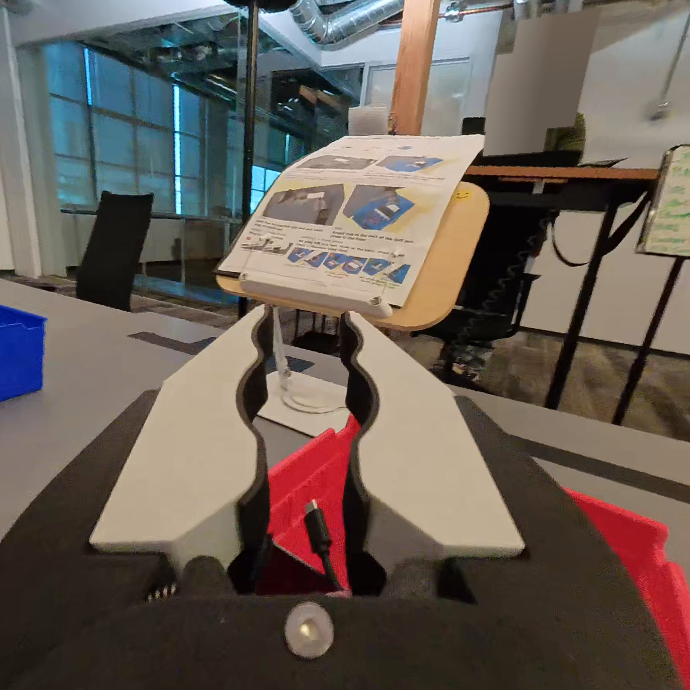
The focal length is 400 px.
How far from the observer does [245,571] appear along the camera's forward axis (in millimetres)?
223

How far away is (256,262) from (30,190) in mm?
5362

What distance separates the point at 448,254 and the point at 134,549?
19.14 inches

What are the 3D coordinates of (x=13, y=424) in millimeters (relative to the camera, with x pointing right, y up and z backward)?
(-393, -94, -437)

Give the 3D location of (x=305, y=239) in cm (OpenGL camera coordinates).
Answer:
(-6.1, 14.8, -57.0)

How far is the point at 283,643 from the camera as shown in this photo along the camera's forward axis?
4.7 cm

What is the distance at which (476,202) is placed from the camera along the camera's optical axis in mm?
533

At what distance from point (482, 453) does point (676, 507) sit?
521 mm

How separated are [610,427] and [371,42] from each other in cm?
440.7

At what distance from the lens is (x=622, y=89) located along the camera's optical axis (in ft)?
12.627

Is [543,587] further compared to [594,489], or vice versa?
[594,489]

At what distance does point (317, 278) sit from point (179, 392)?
0.439 meters

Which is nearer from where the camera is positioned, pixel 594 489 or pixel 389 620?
pixel 389 620

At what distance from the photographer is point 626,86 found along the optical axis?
3.837 metres

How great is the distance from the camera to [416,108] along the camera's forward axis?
2.657 metres

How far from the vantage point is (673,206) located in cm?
130.6

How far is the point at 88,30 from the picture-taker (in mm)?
3562

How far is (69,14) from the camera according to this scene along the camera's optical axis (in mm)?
3591

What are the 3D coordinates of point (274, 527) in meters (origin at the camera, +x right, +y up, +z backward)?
(-0.049, -0.122, -0.262)

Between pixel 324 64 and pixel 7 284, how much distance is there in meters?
4.034
